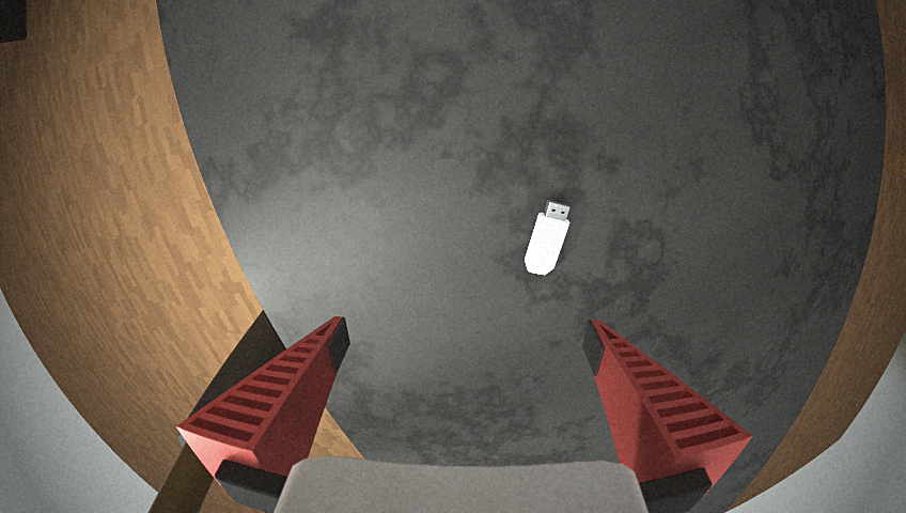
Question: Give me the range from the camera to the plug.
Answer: 20.8 cm.

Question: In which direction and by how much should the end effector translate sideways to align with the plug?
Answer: 4.9 cm right.

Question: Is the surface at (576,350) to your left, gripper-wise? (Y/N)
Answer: N.

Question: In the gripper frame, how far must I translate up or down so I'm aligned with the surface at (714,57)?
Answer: 12.8 cm up.

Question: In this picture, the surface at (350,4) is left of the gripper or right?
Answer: Left.

